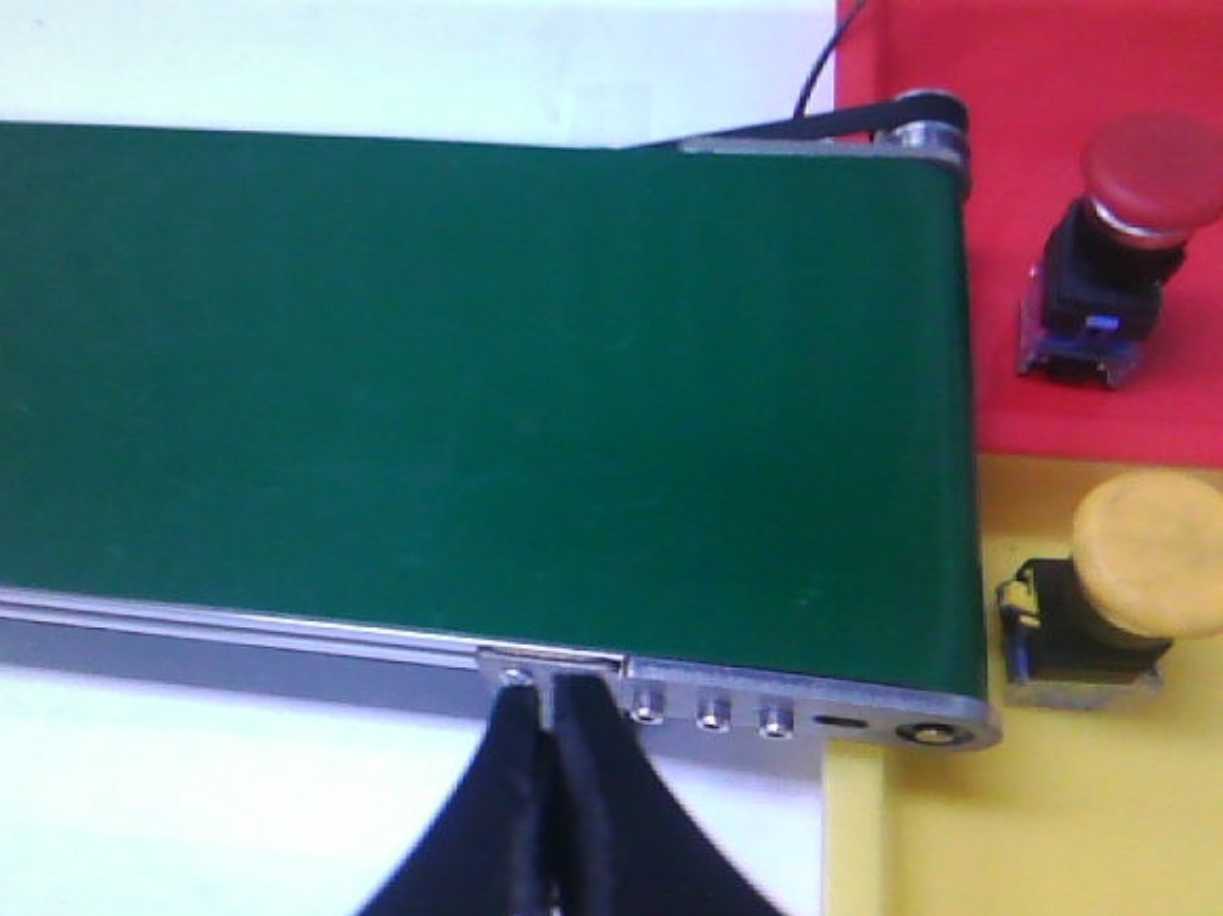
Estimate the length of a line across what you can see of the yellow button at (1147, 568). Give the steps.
Physical size ≈ 3.5 cm
Edge pixels: (1147, 472), (1147, 634)
Size in pixels = 634 − 472 = 162 px
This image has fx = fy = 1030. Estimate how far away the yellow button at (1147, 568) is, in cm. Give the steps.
Depth = focal length × physical size ÷ size in pixels = 1030 × 3.5 ÷ 162 = 22.3 cm
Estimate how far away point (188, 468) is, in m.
0.261
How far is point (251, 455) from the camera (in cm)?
26.1
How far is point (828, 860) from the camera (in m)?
0.247
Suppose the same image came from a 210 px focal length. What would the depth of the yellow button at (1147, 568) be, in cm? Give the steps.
Depth = focal length × physical size ÷ size in pixels = 210 × 3.5 ÷ 162 = 4.5 cm
